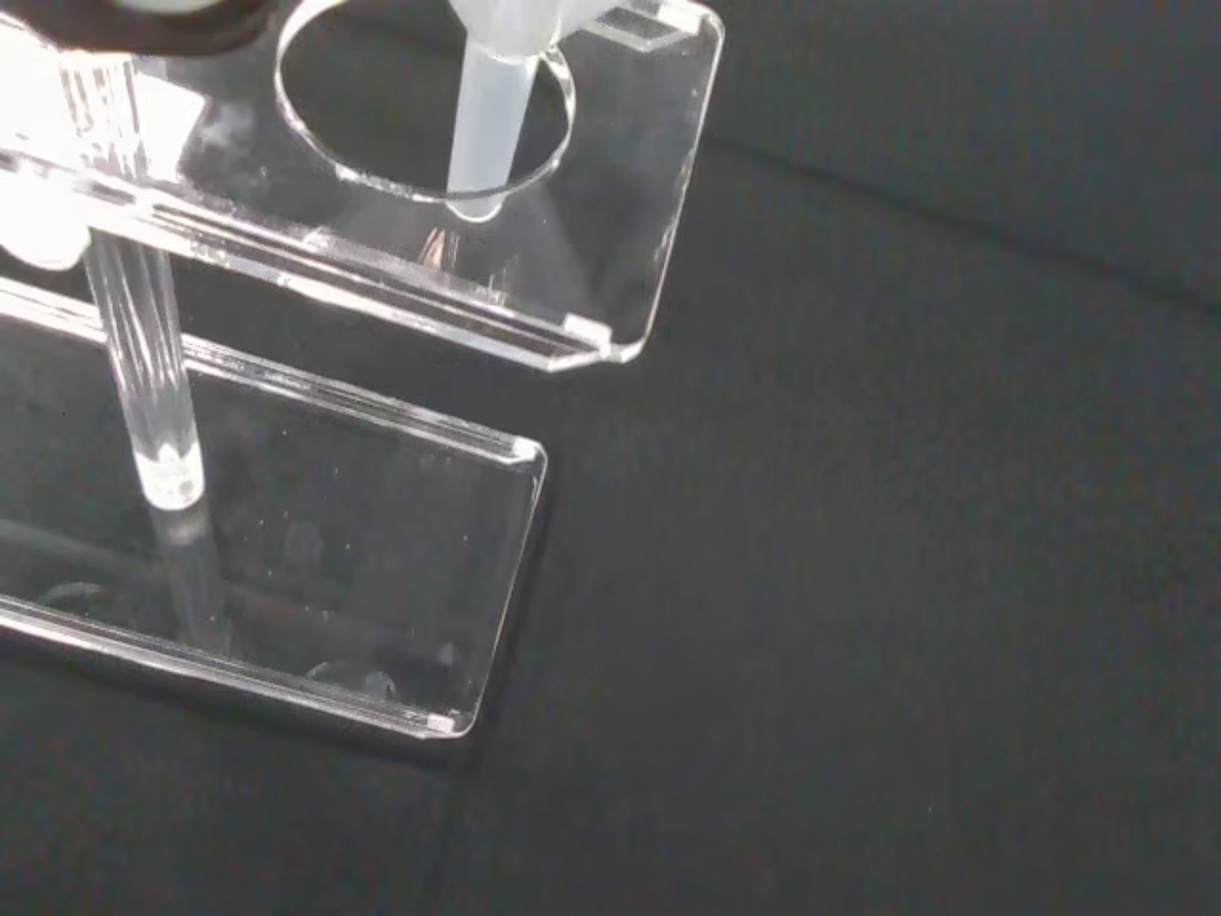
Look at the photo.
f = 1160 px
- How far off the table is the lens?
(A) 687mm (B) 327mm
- (B)
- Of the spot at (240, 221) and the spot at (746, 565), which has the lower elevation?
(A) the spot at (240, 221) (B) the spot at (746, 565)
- (B)
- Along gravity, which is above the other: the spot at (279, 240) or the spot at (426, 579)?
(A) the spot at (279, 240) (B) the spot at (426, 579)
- (A)
